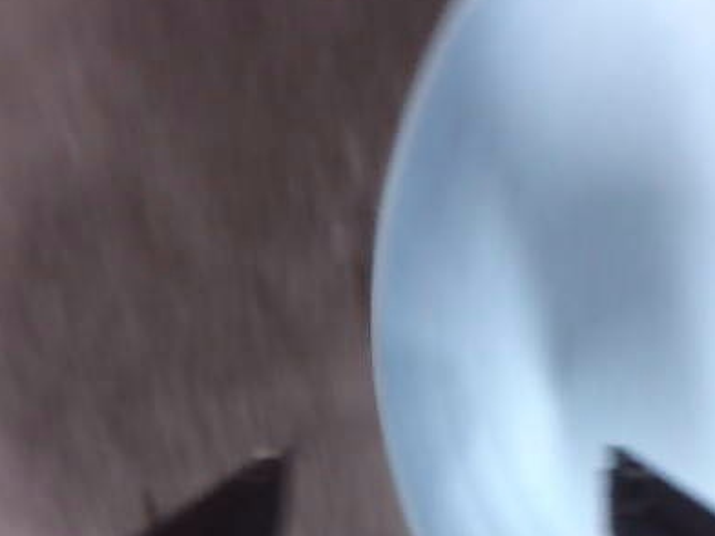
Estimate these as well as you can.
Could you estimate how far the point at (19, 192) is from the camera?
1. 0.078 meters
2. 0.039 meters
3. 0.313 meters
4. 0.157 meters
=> 4
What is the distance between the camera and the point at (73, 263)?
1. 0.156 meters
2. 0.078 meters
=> 1
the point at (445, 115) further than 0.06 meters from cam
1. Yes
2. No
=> 1
